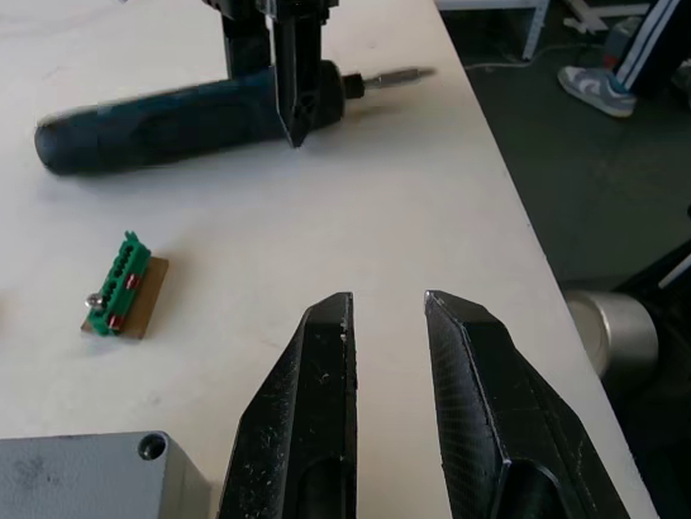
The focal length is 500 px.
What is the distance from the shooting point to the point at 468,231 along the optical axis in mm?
260

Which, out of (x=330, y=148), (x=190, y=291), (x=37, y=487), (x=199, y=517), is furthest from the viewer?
(x=330, y=148)

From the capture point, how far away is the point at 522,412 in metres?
0.06

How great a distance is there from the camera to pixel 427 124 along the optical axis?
314 millimetres

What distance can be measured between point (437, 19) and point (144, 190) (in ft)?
0.87

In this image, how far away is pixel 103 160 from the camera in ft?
0.86

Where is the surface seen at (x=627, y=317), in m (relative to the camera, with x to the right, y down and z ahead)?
(0.196, 0.040, 0.344)

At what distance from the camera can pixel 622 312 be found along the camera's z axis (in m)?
0.35

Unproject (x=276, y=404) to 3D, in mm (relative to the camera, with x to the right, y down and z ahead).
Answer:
(-9, 20, 68)

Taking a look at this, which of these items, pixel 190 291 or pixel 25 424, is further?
pixel 190 291

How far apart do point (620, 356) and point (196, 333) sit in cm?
27.3

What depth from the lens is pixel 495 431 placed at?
61mm

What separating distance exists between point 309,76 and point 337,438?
0.22m

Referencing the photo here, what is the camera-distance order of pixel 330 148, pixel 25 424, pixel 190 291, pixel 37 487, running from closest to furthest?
pixel 37 487 → pixel 25 424 → pixel 190 291 → pixel 330 148

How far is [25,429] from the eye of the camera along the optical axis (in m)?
0.20

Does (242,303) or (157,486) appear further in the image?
(242,303)

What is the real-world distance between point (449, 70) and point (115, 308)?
0.883 ft

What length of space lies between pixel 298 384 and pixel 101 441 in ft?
0.33

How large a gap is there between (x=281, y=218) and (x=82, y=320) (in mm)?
108

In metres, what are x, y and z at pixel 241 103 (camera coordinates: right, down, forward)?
(-0.056, -0.084, 0.267)

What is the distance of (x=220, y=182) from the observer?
28.1cm

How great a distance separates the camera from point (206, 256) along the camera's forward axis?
25.0 centimetres

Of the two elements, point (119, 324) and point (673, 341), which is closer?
point (119, 324)
